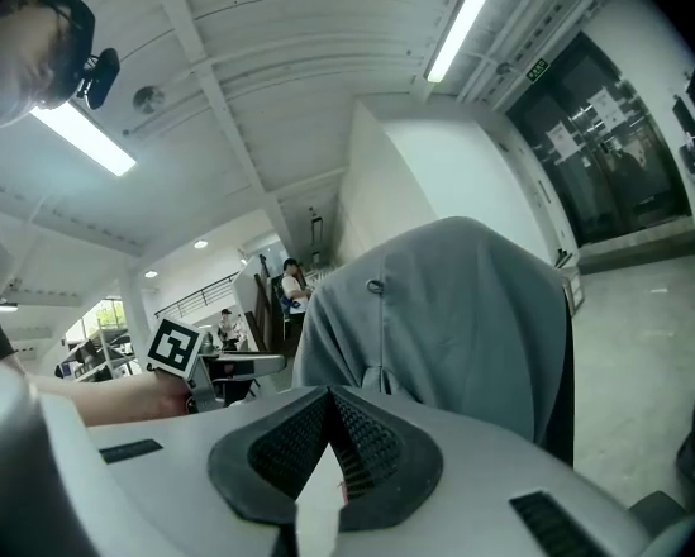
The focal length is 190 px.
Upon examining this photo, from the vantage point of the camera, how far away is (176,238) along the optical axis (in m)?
2.077

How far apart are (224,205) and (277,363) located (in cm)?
273.7

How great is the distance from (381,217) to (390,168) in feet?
2.238

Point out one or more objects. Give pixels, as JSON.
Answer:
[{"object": "garment", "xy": [460, 310]}]

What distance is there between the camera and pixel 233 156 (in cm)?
168.2

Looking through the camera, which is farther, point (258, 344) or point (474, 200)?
point (258, 344)

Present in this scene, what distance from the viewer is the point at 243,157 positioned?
1.599 m

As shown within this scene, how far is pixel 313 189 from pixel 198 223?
73.75 inches

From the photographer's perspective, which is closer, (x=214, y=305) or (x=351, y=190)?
(x=351, y=190)

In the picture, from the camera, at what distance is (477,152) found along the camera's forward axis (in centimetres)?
172.6

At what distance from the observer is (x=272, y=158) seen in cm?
202.0

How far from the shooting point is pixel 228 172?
185.1cm

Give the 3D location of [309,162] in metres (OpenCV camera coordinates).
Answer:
(-0.492, -1.595, 2.381)

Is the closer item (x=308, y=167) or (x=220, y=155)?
(x=220, y=155)

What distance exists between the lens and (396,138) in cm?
157.8

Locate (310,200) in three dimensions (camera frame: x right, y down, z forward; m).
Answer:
(-0.658, -1.444, 3.362)

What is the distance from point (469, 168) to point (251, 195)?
258.3 cm

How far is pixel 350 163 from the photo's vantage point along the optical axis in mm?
2526
